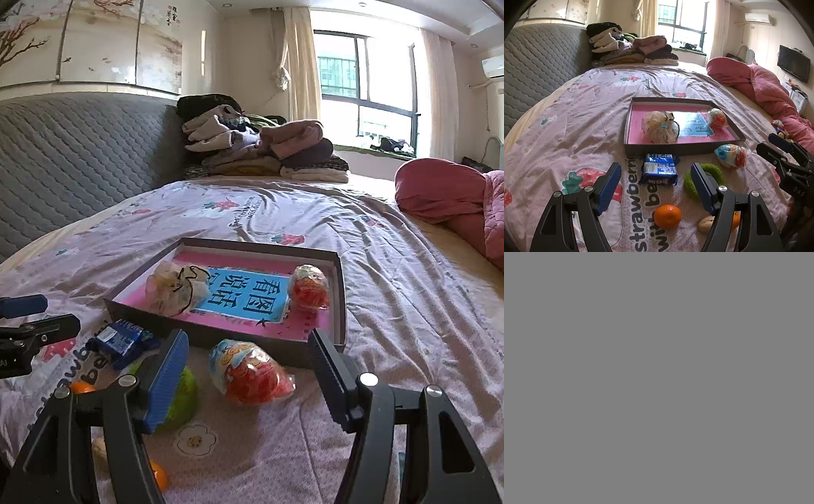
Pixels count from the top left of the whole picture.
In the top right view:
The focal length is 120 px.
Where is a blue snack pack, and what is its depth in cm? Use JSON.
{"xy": [660, 172], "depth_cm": 18.7}
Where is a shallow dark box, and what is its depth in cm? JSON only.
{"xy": [678, 148], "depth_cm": 23.1}
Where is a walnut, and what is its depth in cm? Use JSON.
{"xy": [705, 223], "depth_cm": 12.8}
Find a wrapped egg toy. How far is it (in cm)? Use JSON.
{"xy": [717, 118], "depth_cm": 30.6}
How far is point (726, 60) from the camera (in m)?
0.722
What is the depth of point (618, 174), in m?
0.109
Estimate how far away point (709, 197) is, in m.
0.069
